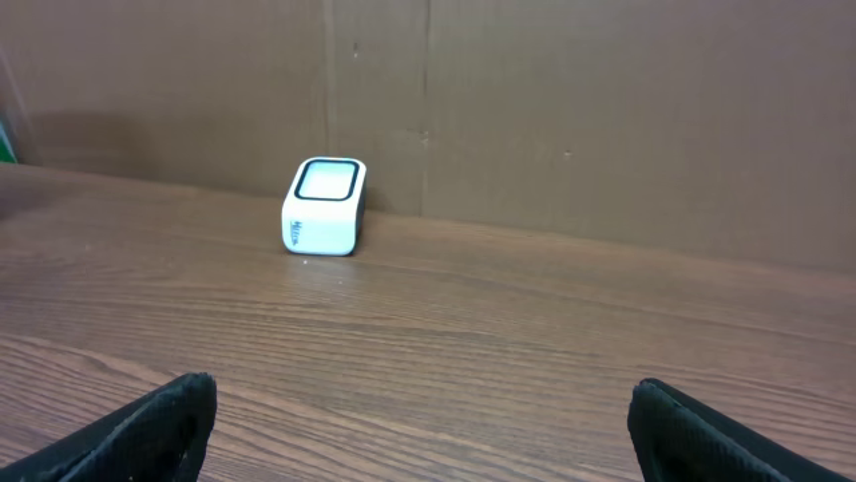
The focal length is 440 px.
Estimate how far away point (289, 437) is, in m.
0.30
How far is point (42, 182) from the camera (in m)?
0.73
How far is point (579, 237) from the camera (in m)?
0.61
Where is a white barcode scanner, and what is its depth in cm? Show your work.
Pixel: (325, 200)
Opposite edges: (284, 203), (363, 208)
Size in the image = √((363 - 284)² + (208 - 203)²) = 79 px
Real size ≈ 9.4 cm
Distance = focal length × real size / size in the image = 440 × 9.4 / 79 = 52.4 cm
